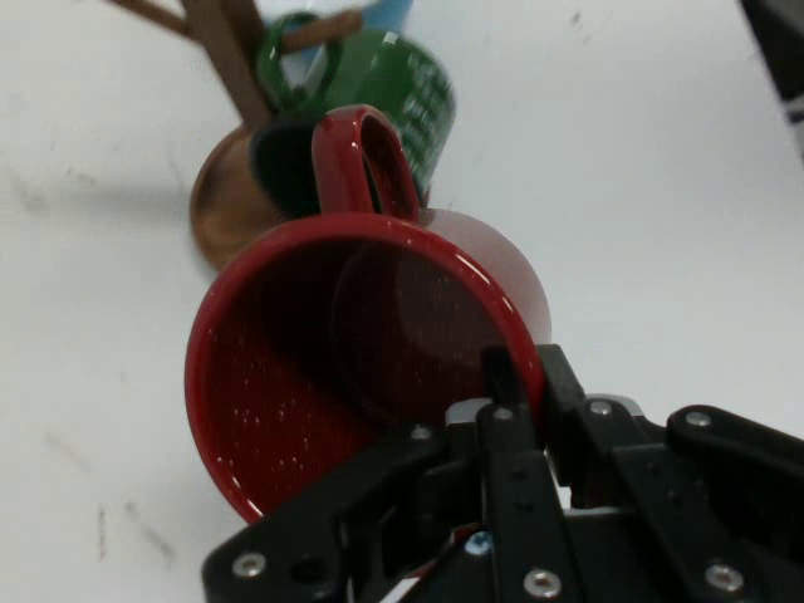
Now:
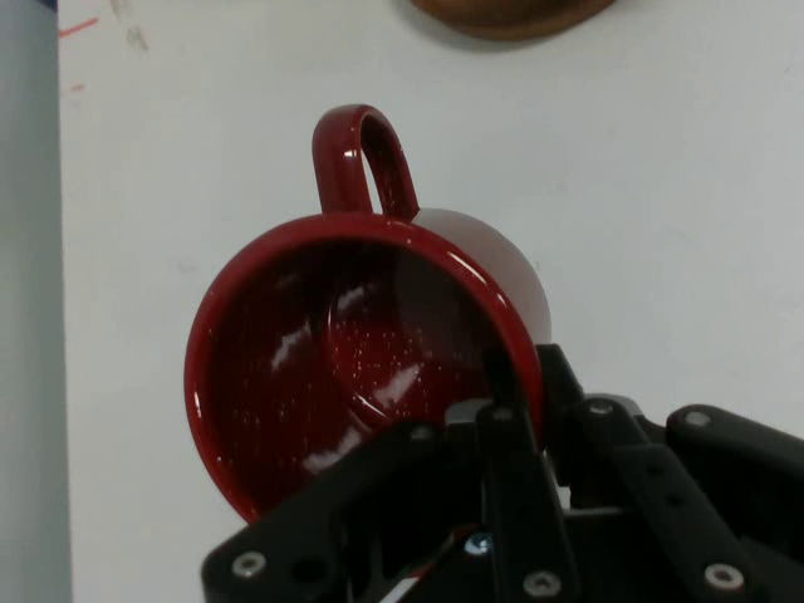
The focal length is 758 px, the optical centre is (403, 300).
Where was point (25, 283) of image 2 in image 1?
out of view
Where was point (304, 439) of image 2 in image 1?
moved
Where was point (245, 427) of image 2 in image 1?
moved
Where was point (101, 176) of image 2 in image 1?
out of view
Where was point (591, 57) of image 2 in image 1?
hidden
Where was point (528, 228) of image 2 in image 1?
hidden
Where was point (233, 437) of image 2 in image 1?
moved
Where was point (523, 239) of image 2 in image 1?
hidden
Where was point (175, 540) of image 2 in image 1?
out of view
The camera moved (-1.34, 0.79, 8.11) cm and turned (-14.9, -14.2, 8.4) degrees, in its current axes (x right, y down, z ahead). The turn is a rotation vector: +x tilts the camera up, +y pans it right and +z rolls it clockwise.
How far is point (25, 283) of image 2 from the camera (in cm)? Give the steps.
Match in image 1: out of view, so can't triangulate
Depth by eye ≈ 49.9 cm
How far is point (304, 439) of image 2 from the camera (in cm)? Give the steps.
Match in image 1: it moved, so can't triangulate
Depth by eye ≈ 22.9 cm
